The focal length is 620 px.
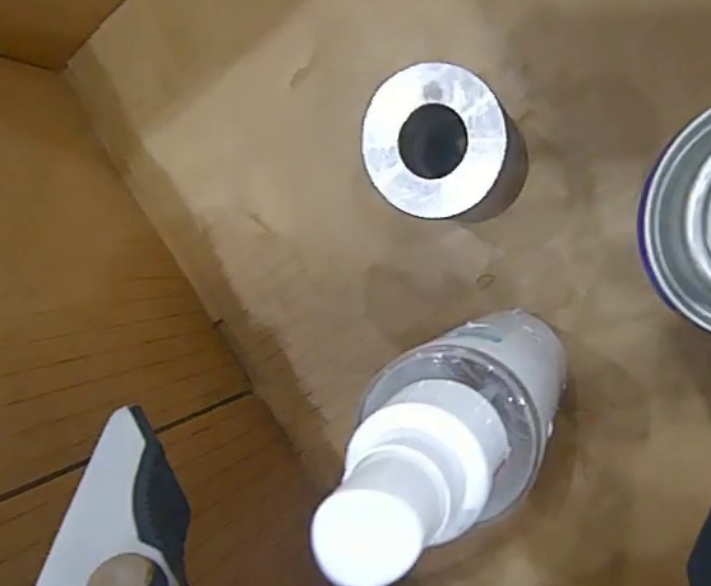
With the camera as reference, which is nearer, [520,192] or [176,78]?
[520,192]

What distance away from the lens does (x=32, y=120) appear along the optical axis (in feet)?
0.78

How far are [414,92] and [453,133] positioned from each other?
15 mm

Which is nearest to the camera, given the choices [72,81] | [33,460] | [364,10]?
[33,460]

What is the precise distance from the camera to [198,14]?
24.0 cm

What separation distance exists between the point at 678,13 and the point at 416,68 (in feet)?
0.28

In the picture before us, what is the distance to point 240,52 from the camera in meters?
0.24

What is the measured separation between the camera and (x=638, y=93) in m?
0.18

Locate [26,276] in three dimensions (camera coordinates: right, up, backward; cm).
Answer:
(-9.4, 0.3, -20.0)

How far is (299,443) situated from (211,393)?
0.127 ft

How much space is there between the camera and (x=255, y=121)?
237 millimetres

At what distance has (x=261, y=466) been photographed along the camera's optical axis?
0.751ft

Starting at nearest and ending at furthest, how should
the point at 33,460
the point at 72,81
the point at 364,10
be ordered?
the point at 33,460, the point at 364,10, the point at 72,81

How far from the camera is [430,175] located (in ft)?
0.55

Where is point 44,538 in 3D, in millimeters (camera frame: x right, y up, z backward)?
(-74, -60, -161)

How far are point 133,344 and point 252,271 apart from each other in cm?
4.9

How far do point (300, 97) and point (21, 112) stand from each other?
0.09 m

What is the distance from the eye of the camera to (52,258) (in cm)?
21.1

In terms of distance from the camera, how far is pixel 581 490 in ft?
0.67

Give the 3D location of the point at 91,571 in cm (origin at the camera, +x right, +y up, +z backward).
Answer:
(-3.7, -4.0, -9.2)

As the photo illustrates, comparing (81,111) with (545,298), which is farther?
(81,111)

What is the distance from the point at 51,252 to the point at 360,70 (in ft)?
0.37
